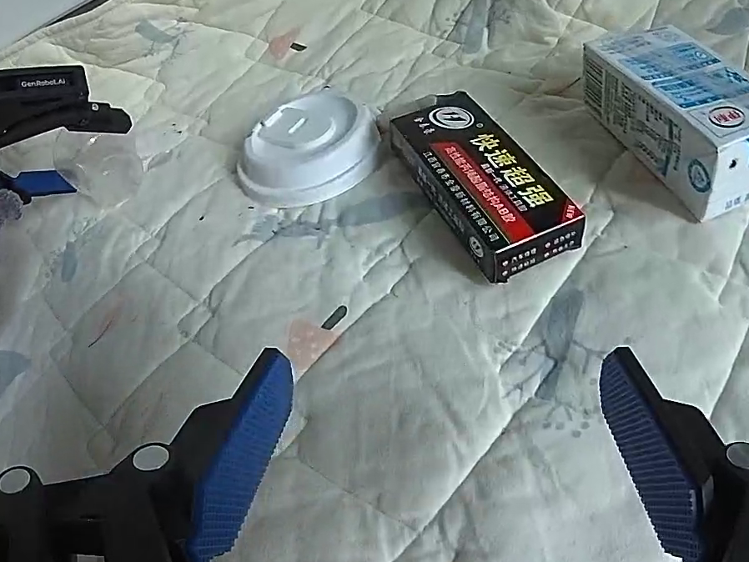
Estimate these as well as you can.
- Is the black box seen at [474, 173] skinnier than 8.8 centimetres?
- Yes
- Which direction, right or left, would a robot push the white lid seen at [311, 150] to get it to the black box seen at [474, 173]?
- Right
